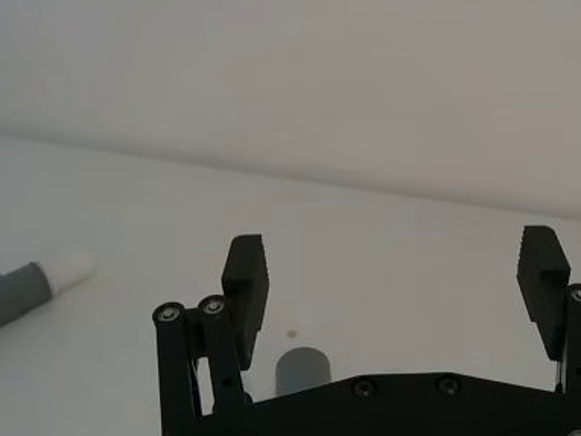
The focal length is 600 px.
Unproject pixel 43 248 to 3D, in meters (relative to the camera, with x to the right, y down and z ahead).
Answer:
(-0.192, 0.023, 0.499)

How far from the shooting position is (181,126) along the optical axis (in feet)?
2.000

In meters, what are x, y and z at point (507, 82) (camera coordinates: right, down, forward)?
(0.176, -0.111, 0.464)

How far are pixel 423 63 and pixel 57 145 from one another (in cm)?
38.5

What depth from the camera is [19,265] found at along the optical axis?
48.3 centimetres

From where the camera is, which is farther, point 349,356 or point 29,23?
point 29,23

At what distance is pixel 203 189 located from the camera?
1.840 ft

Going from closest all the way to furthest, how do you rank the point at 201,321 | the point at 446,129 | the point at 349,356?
the point at 201,321 → the point at 349,356 → the point at 446,129

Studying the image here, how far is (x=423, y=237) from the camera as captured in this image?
0.485 metres

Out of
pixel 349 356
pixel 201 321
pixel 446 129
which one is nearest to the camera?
pixel 201 321

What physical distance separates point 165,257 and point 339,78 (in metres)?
0.209

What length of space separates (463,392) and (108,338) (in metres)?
0.331

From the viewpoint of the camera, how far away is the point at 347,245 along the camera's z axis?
1.582 ft

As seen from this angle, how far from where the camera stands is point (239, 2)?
1.685ft

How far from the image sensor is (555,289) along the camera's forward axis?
15.2cm

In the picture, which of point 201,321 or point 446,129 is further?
point 446,129

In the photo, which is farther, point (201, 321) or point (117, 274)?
point (117, 274)

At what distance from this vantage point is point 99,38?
58.8 cm

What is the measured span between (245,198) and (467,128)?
205mm

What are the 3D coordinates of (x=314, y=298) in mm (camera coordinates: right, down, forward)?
(18, 57, 431)

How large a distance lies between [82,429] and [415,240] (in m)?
0.270

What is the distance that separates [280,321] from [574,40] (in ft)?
0.998

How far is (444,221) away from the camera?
0.505m
